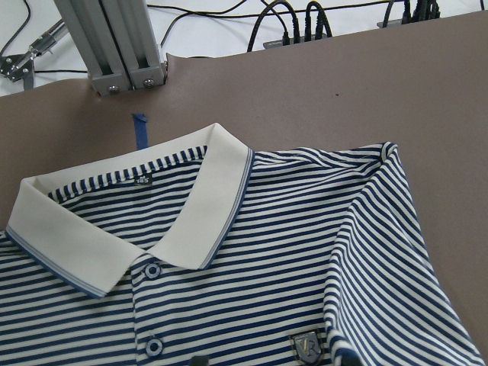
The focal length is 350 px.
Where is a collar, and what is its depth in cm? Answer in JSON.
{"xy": [90, 258], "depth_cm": 25.1}
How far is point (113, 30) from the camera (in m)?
0.281
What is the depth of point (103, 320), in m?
0.235
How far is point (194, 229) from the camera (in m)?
0.262
